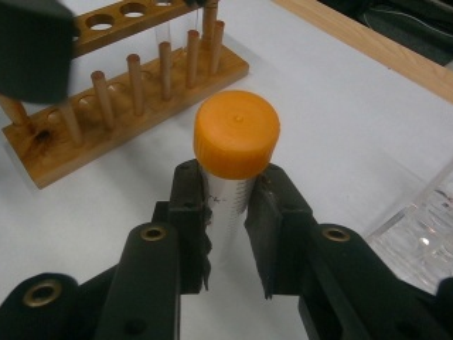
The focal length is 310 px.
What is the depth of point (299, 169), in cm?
27.3
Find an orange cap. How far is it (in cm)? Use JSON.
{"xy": [237, 123], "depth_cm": 6.0}
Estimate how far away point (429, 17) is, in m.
1.61
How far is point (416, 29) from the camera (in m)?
1.56
